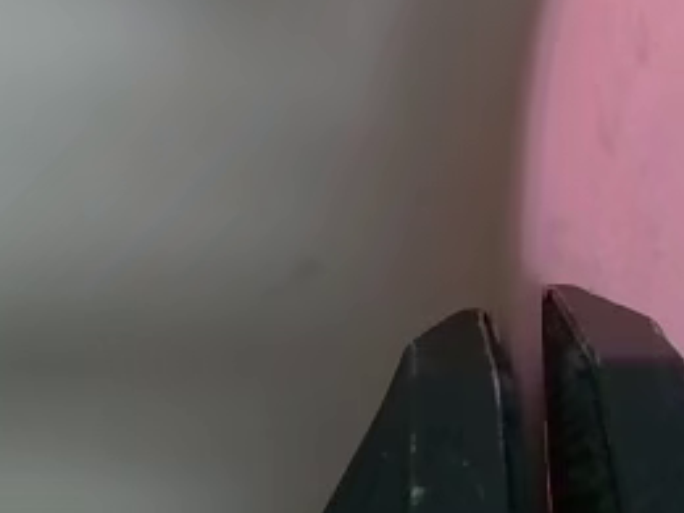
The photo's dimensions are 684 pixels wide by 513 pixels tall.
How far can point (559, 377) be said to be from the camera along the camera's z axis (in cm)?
8.0

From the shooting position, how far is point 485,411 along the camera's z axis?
72 millimetres

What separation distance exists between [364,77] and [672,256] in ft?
0.14

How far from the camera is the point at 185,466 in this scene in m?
0.11

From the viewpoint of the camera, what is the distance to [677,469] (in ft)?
0.22

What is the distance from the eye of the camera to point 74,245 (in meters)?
0.11

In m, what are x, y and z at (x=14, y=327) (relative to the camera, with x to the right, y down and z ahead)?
(-0.034, 0.007, 0.111)

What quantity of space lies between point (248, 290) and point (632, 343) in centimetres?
4.9

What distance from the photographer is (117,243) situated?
0.376 ft

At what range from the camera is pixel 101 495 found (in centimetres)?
10.6

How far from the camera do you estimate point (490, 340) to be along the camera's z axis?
82 millimetres

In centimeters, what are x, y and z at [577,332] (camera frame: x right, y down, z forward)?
(1.8, 0.6, 8.0)

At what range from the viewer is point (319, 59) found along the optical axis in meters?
0.12

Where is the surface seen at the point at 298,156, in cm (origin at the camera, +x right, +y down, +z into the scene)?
(-0.5, -1.1, 12.0)
